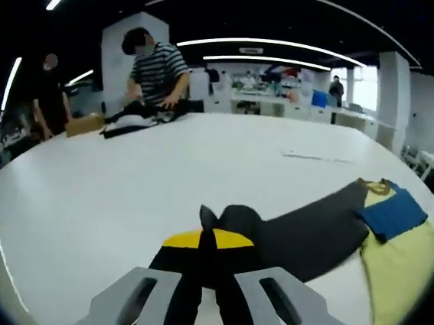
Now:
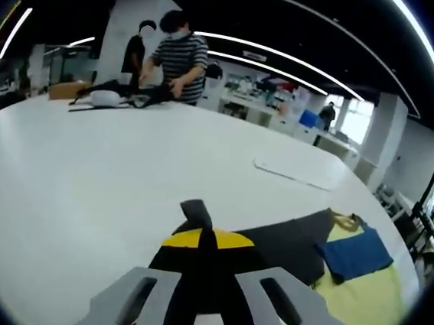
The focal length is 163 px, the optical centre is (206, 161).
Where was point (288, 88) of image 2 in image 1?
[292, 73]
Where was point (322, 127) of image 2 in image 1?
[335, 103]
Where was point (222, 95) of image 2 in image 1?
[232, 96]
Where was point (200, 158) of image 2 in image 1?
[232, 159]
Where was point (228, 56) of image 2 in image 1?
[227, 57]
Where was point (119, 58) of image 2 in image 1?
[121, 84]
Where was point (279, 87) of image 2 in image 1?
[284, 75]
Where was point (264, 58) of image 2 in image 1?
[261, 50]
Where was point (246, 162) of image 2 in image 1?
[274, 153]
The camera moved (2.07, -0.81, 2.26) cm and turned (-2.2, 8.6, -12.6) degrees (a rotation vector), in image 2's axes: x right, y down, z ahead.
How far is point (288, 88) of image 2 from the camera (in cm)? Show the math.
Same point in image 1: (292, 73)
Lens distortion: too large to triangulate
Depth by eye ~ 499.8 cm
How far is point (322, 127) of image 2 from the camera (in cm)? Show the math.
Same point in image 1: (335, 103)
Lens distortion: too large to triangulate
Depth by eye ~ 305.5 cm
